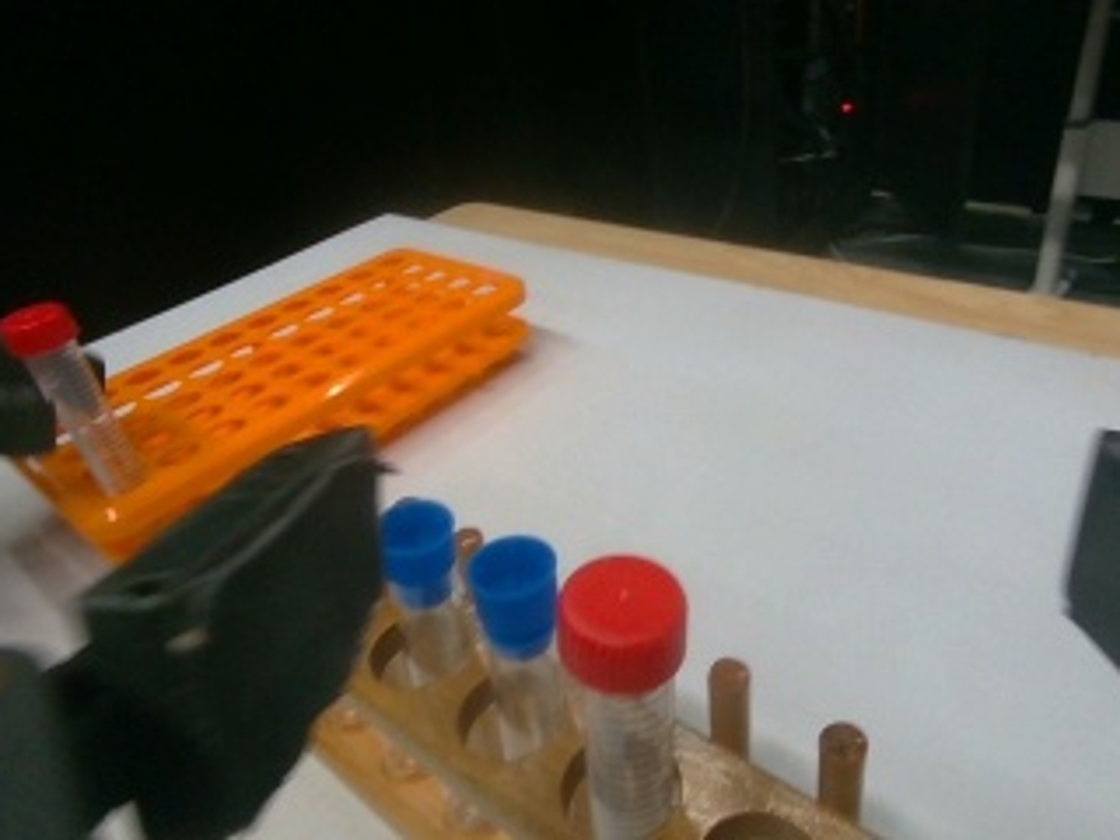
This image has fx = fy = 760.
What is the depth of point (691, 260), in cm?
59.2
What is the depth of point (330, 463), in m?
0.082
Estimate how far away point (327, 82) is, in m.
1.269
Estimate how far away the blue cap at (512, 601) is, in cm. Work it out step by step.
True span: about 2.2 cm
Opposite edges: (512, 537), (512, 656)
Apparent span = 656 - 537 = 119 px
Distance from the camera = focal length * true span / apparent span = 760 * 2.2 / 119 = 14.1 cm
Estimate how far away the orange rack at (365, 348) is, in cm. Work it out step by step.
True span: about 23.9 cm
Opposite edges: (50, 497), (522, 283)
Apparent span = sqrt((522 - 50)^2 + (497 - 283)^2) = 518 px
Distance from the camera = focal length * true span / apparent span = 760 * 23.9 / 518 = 35.1 cm
